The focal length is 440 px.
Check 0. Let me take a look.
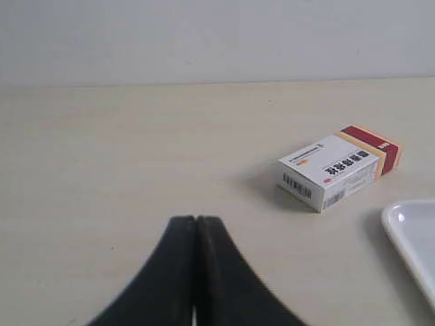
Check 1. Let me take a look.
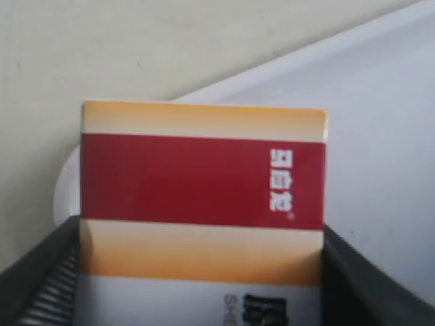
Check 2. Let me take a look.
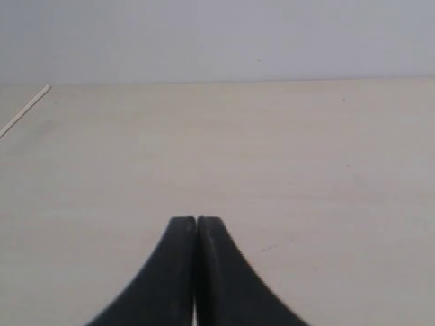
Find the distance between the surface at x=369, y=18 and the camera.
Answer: 24.6 in
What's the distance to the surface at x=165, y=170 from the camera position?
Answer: 19.5 in
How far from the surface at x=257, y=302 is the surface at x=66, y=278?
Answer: 13.1 in
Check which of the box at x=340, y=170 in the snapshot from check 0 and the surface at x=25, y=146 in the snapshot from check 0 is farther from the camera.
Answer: the surface at x=25, y=146 in the snapshot from check 0
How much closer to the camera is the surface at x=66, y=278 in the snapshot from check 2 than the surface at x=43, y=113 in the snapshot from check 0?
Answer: 9.3 in
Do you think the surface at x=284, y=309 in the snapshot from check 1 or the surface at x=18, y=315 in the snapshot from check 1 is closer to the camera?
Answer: the surface at x=18, y=315 in the snapshot from check 1
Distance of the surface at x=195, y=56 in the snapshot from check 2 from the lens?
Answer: 26.6 in
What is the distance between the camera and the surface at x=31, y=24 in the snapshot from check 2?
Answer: 26.1 in
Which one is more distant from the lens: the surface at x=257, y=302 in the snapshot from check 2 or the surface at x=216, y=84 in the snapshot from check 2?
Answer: the surface at x=216, y=84 in the snapshot from check 2
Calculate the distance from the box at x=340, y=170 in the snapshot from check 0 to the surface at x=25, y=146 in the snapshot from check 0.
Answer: 14.6 in
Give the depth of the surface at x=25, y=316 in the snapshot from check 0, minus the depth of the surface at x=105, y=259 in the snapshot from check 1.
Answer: 9.2 in
